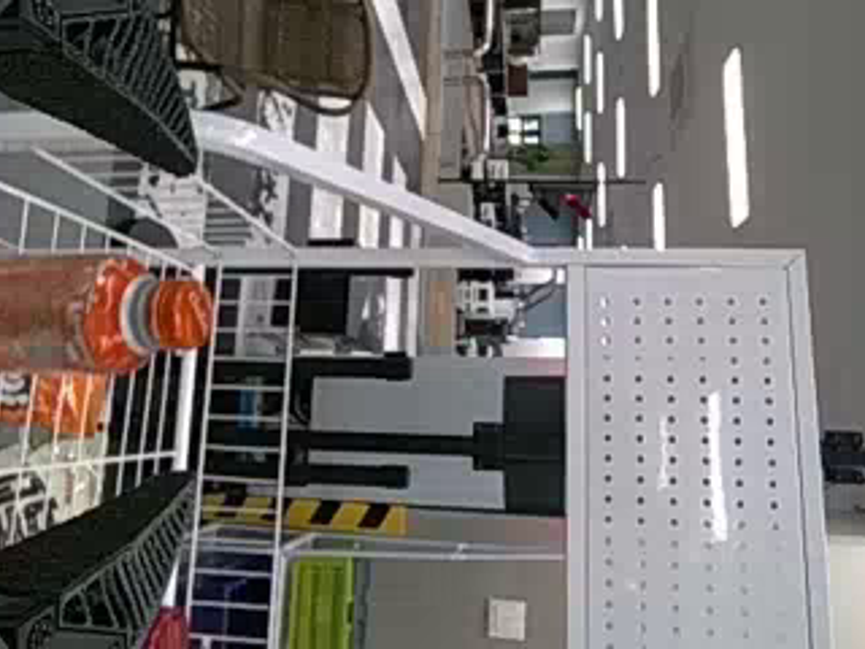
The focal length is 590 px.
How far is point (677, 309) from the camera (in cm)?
48.0
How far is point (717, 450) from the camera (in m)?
0.461
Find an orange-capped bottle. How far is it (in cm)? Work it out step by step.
Location: (44, 315)
Edge pixels: (78, 255), (78, 369)
Span in pixels = 369 - 255 = 114 px
Real span: about 6.0 cm
Distance from the camera = focal length * real span / span in pixels = 590 * 6.0 / 114 = 31.1 cm
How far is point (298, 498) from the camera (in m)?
2.192
